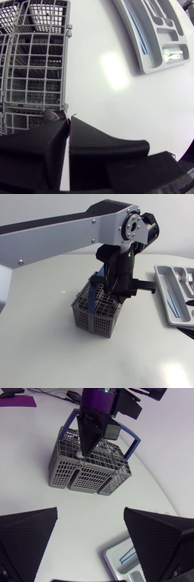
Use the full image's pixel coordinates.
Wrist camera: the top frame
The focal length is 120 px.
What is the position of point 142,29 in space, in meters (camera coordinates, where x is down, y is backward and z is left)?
(-0.195, -0.309, -0.144)

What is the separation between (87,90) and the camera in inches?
10.43

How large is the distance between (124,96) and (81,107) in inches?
4.30

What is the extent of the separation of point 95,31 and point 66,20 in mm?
161

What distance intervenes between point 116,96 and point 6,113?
23.1 cm

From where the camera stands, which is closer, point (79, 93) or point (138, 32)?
point (79, 93)

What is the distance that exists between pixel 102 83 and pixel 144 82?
12.4cm

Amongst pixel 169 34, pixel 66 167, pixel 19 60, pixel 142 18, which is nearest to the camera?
pixel 19 60

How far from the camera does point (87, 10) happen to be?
0.864ft

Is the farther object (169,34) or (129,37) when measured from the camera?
(169,34)

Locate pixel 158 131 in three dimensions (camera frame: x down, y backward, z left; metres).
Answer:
(0.106, -0.335, -0.194)

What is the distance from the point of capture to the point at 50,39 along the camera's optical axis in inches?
5.22

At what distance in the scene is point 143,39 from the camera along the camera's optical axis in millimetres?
306

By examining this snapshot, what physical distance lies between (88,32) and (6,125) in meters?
0.261

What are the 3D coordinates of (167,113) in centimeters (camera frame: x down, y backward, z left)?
(5.6, -34.6, -23.1)

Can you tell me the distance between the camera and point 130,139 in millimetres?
302

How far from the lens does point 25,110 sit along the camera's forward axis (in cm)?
12.0

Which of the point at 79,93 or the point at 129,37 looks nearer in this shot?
the point at 79,93

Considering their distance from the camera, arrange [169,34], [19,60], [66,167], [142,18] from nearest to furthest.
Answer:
[19,60]
[66,167]
[142,18]
[169,34]

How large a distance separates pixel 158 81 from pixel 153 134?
15.5 centimetres

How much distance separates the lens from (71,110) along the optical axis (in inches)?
10.03

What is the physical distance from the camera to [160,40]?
0.327 meters

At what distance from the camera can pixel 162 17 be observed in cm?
32.9
